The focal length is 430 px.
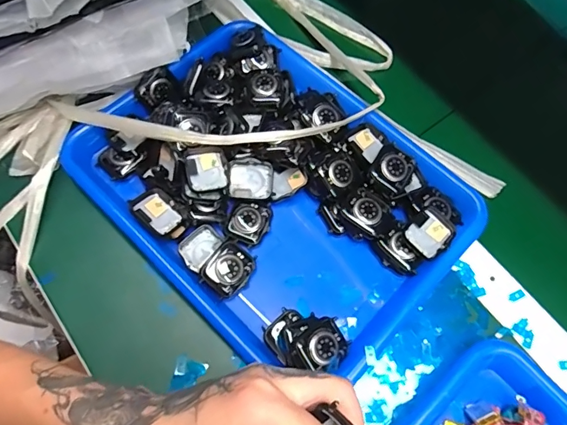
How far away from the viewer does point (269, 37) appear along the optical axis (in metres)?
0.445

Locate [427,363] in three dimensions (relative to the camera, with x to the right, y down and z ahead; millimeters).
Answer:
(120, 126, 361)

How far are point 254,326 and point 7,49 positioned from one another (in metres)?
0.296

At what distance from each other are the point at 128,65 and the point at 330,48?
0.697 ft

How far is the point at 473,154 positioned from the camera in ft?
1.589

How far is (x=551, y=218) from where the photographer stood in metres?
0.500

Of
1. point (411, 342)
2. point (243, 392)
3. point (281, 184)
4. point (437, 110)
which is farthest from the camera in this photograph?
point (437, 110)

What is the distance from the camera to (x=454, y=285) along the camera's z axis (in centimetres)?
38.9

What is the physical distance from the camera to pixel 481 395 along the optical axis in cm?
34.8

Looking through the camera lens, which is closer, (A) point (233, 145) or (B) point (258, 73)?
(A) point (233, 145)

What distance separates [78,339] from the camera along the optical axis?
37.0 centimetres

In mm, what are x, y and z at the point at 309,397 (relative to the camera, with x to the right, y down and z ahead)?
(14, 100, 234)

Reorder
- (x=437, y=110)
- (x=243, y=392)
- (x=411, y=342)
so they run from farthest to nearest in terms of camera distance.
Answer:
(x=437, y=110) > (x=411, y=342) > (x=243, y=392)

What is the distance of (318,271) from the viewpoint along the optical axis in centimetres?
38.6

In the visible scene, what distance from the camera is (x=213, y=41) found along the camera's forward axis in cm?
45.0

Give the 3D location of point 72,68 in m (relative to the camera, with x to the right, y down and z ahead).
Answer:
(-0.187, -0.127, 0.382)

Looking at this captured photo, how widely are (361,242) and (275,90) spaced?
16.9cm

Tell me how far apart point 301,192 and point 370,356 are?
158 millimetres

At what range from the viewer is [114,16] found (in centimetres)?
36.7

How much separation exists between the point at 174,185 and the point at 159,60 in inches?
4.97

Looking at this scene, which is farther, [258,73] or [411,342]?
[258,73]

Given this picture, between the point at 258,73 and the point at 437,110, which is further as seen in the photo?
the point at 437,110

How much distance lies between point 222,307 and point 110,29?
257mm
